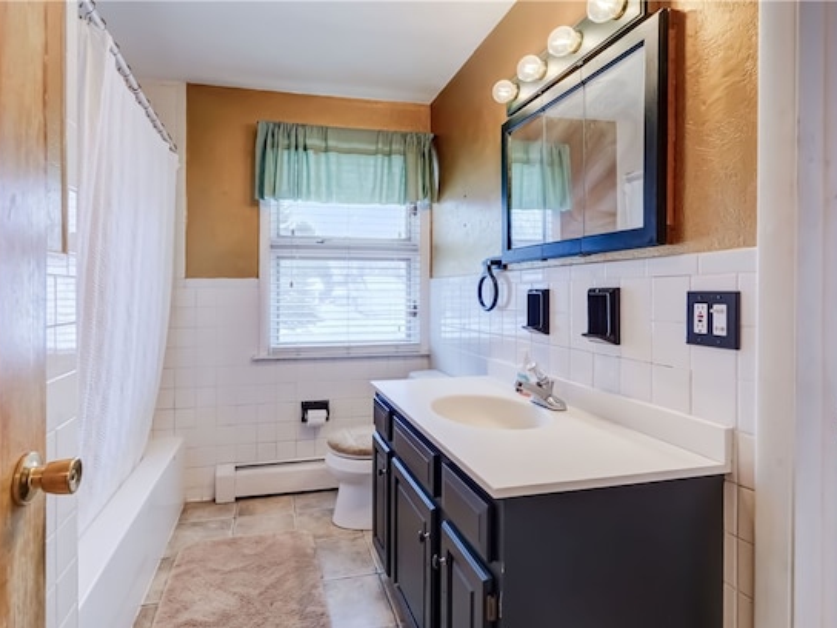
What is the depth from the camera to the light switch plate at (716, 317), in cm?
123.0
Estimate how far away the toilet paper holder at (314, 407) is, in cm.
328.9
